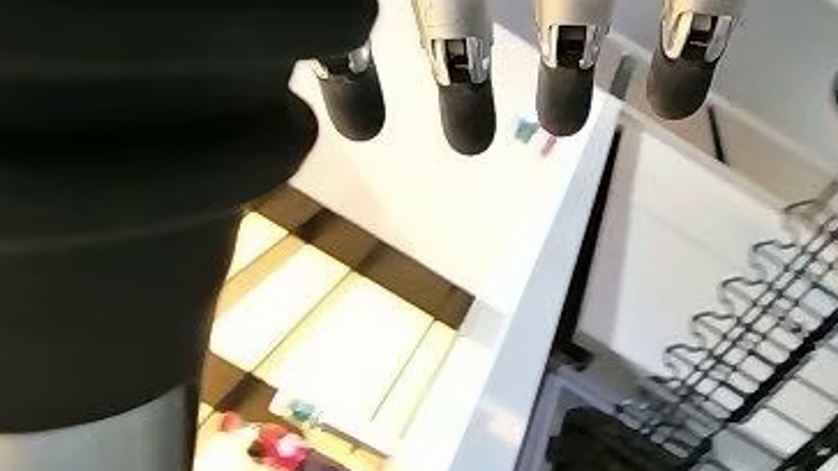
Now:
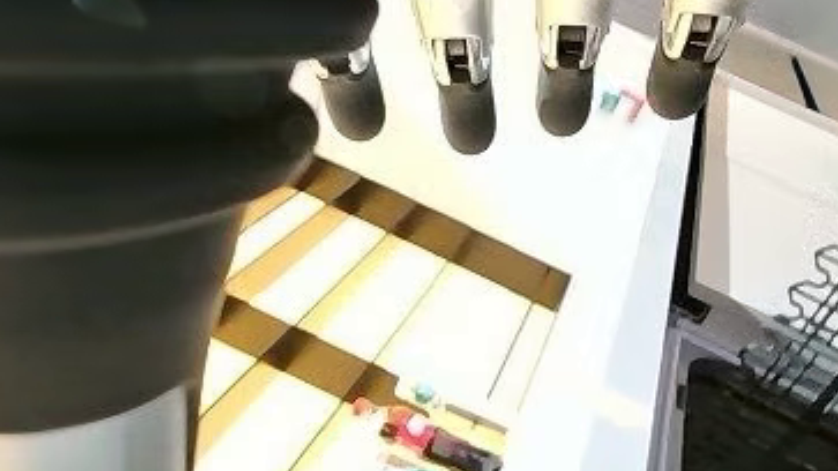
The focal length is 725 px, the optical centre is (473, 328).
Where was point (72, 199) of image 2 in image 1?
on the gripper
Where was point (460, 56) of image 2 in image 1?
on the gripper
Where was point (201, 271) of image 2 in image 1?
on the gripper
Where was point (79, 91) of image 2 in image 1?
on the gripper
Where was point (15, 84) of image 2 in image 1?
on the gripper
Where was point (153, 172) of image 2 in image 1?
on the gripper
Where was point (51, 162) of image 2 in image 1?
on the gripper
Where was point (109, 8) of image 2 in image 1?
on the gripper
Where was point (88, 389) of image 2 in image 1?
on the gripper
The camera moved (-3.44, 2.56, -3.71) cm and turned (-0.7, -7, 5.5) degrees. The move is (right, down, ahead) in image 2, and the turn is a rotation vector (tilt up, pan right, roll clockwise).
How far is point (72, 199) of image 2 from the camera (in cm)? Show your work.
Match in image 1: it moves with the camera, so can't triangulate
Depth by eye: about 5.2 cm
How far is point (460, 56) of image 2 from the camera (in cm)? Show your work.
Match in image 1: it moves with the camera, so can't triangulate
Depth by eye: about 17.2 cm
